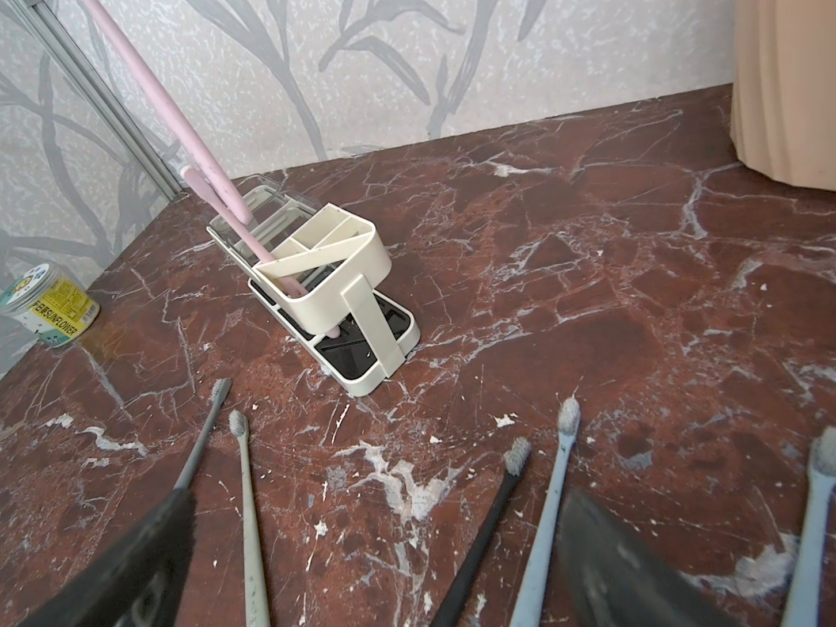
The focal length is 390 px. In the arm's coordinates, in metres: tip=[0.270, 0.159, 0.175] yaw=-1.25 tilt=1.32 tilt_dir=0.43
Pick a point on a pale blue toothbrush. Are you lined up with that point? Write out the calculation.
Pale blue toothbrush: at (531, 594)
Going straight down, the gripper lands: below the picture
Offset right in the picture ≈ 0.022 m
Offset up in the picture ≈ 0.014 m
Picture right, in the arm's axes = (cos(yaw), sin(yaw)) = (cos(-1.25), sin(-1.25)) = (0.315, -0.949)
Picture up, in the arm's axes = (-sin(yaw), cos(yaw)) = (0.949, 0.315)
Move = offset right · picture right + offset up · picture up = 0.022 · (0.315, -0.949) + 0.014 · (0.949, 0.315) = (0.020, -0.016) m
Target = tip + move = (0.270, 0.159) + (0.020, -0.016) = (0.290, 0.143) m
Length of the move = √(0.020² + (-0.016)²) = 0.026 m
Lined up (within 0.02 m)? 0.026 ≥ 0.02, so no
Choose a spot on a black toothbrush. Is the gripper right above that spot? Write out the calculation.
Black toothbrush: at (515, 458)
Going straight down, the gripper lands: below the picture
Offset right in the picture ≈ 0.031 m
Offset up in the picture ≈ 0.074 m
Picture right, in the arm's axes = (cos(yaw), sin(yaw)) = (cos(-1.25), sin(-1.25)) = (0.315, -0.949)
Picture up, in the arm's axes = (-sin(yaw), cos(yaw)) = (0.949, 0.315)
Move = offset right · picture right + offset up · picture up = 0.031 · (0.315, -0.949) + 0.074 · (0.949, 0.315) = (0.080, -0.006) m
Target = tip + move = (0.270, 0.159) + (0.080, -0.006) = (0.350, 0.153) m
Length of the move = √(0.080² + (-0.006)²) = 0.080 m
Lined up (within 0.02 m)? 0.080 ≥ 0.02, so no
